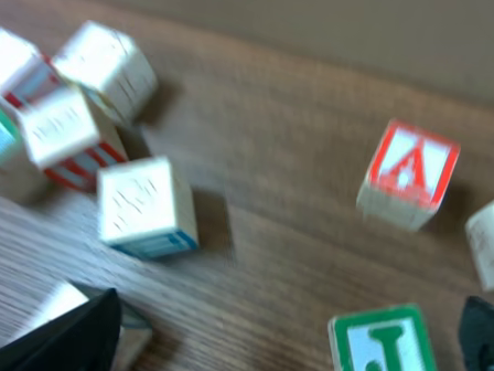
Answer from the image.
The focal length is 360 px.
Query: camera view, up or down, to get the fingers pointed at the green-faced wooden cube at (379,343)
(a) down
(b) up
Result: a
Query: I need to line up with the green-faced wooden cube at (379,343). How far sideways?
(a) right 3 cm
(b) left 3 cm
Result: a
